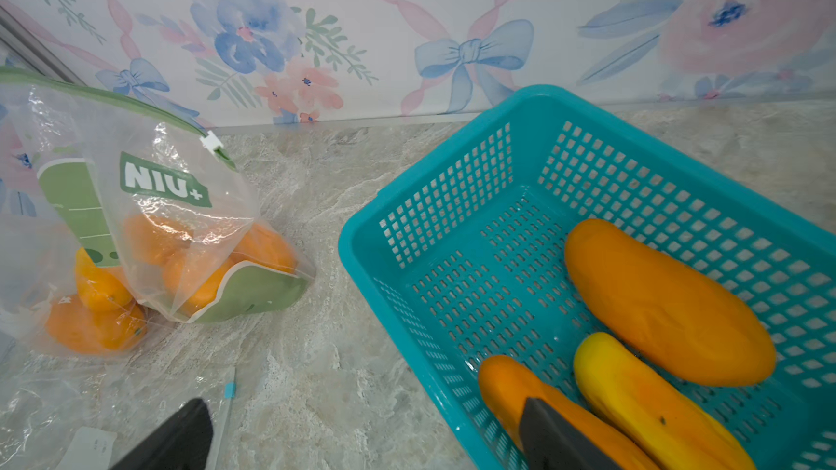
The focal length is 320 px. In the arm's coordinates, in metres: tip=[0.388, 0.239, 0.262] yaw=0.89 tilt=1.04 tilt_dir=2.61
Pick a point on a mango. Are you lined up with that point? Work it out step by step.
Mango: at (665, 307)
Going straight down, the gripper lands at: (435, 437)
Gap right in the picture ≈ 0.196 m
Gap up in the picture ≈ 0.084 m
Picture right, in the arm's axes = (cos(yaw), sin(yaw)) = (cos(0.89), sin(0.89)) = (0.629, 0.777)
Picture up, in the arm's axes = (-sin(yaw), cos(yaw)) = (-0.777, 0.629)
Move = gap right × picture right + gap up × picture up = 0.196 × (0.629, 0.777) + 0.084 × (-0.777, 0.629) = (0.058, 0.205) m
Target = tip + move = (0.388, 0.239) + (0.058, 0.205) = (0.446, 0.444) m
Distance to move = √(0.058² + 0.205²) = 0.213 m
Lined up (within 0.02 m)? 0.213 ≥ 0.02, so no
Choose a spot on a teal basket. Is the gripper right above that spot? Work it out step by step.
Teal basket: at (453, 247)
Going straight down, the gripper lands at: (435, 437)
Gap right in the picture ≈ 0.038 m
Gap up in the picture ≈ 0.183 m
Picture right, in the arm's axes = (cos(yaw), sin(yaw)) = (cos(0.89), sin(0.89)) = (0.629, 0.777)
Picture up, in the arm's axes = (-sin(yaw), cos(yaw)) = (-0.777, 0.629)
Move = gap right × picture right + gap up × picture up = 0.038 × (0.629, 0.777) + 0.183 × (-0.777, 0.629) = (-0.118, 0.145) m
Target = tip + move = (0.388, 0.239) + (-0.118, 0.145) = (0.270, 0.384) m
Distance to move = √((-0.118)² + 0.145²) = 0.187 m
Lined up (within 0.02 m)? 0.187 ≥ 0.02, so no
